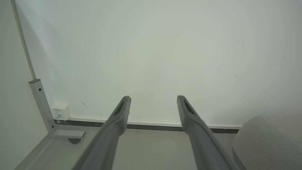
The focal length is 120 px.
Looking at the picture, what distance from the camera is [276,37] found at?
55.9 cm

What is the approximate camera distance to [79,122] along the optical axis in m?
0.754

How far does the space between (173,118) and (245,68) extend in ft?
1.666

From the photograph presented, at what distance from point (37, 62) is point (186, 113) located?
0.848 meters

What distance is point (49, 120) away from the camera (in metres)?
0.578

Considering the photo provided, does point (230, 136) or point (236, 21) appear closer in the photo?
point (236, 21)

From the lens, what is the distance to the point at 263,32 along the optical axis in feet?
1.801

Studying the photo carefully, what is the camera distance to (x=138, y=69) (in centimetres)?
62.6

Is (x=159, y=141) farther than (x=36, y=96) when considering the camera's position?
Yes

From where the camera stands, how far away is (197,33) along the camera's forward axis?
0.556 meters

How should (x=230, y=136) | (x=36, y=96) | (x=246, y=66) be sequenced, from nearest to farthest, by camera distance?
(x=36, y=96) → (x=246, y=66) → (x=230, y=136)

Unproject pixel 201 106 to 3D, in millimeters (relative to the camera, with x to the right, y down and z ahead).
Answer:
(323, 108, 732)

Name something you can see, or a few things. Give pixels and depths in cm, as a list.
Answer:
- seat (271,141): 40.8 cm

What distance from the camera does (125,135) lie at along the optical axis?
73.9 centimetres

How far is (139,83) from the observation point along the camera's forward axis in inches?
26.05

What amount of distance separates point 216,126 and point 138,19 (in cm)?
82.2

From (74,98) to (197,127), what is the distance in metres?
0.798

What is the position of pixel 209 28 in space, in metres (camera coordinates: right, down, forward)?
(0.279, -0.296, 0.546)
